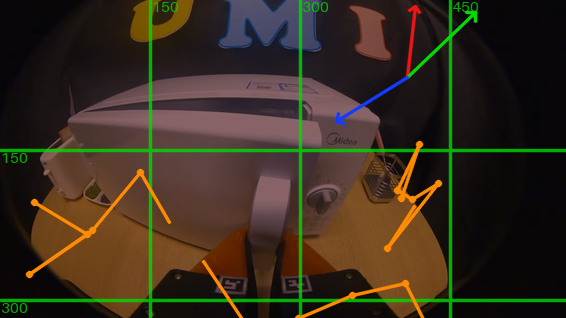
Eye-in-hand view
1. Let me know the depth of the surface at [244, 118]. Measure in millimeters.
The depth of the surface at [244, 118] is 99 mm.
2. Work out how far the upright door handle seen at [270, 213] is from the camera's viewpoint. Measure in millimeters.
The distance from the camera to the upright door handle seen at [270, 213] comes out to 97 mm.
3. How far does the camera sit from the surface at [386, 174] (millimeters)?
The photo places the surface at [386, 174] at a depth of 327 mm.
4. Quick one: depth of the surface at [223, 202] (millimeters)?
Along the camera's viewing axis, the surface at [223, 202] is 127 mm out.
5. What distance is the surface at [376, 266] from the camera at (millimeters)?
The depth of the surface at [376, 266] is 226 mm.
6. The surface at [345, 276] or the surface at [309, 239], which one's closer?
Of the surface at [309, 239] and the surface at [345, 276], the lower depth value goes to the surface at [345, 276].
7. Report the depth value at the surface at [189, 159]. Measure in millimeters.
From the lens, the surface at [189, 159] is about 105 mm away.
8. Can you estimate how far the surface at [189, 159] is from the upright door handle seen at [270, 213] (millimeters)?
The estimated distance from the surface at [189, 159] to the upright door handle seen at [270, 213] is 65 mm.
